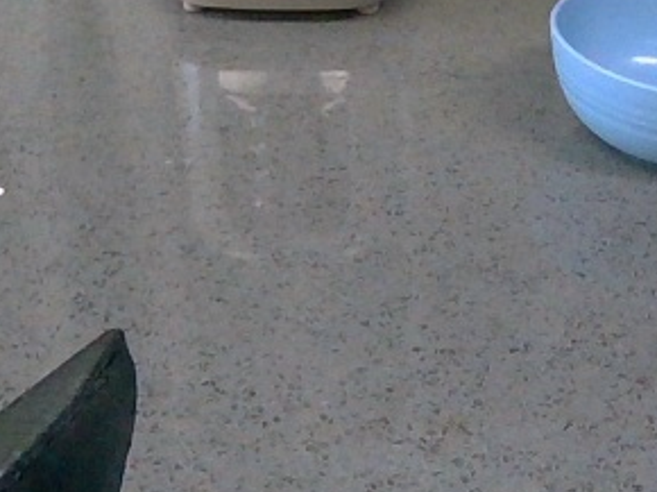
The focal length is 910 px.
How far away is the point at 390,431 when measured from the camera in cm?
29.7

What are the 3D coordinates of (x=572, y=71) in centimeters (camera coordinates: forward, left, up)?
(39.4, -11.0, 7.8)

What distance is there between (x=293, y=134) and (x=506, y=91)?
4.75 inches

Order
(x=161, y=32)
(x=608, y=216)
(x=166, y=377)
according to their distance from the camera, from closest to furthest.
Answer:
(x=166, y=377)
(x=608, y=216)
(x=161, y=32)

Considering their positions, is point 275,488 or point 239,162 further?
point 239,162

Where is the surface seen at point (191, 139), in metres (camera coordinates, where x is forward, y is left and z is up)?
(0.444, 0.066, 0.052)

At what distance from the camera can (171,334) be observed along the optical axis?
0.335 meters

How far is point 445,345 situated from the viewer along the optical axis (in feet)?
1.075

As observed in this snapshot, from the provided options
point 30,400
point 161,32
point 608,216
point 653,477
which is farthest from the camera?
point 161,32

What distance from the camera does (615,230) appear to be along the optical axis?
1.247ft

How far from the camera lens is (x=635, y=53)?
46.8 cm

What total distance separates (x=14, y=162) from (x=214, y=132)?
9.2 cm

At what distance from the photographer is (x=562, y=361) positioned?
32.0 cm

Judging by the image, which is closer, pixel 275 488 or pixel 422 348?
pixel 275 488

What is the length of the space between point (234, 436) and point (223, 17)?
13.16 inches

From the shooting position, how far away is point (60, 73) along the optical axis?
1.645ft

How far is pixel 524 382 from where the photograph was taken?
0.313 metres

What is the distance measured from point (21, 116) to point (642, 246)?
12.07 inches

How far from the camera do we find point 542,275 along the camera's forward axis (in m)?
0.358

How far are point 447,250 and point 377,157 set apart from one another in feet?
0.253

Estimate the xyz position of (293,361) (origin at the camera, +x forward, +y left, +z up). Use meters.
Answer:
(0.323, 0.012, -0.040)

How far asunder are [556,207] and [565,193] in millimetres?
12

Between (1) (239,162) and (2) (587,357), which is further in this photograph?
(1) (239,162)
